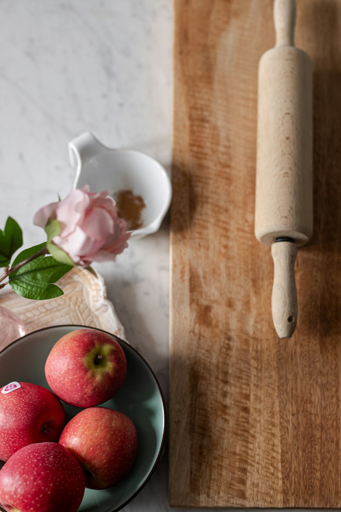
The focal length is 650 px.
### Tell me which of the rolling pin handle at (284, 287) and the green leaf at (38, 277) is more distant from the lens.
rolling pin handle

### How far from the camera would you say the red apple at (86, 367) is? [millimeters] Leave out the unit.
616

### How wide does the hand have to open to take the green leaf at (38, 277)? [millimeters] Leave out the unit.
44

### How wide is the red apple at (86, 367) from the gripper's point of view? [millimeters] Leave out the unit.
74

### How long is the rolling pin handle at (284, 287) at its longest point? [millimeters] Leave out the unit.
107

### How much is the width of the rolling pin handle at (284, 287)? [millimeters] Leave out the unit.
24

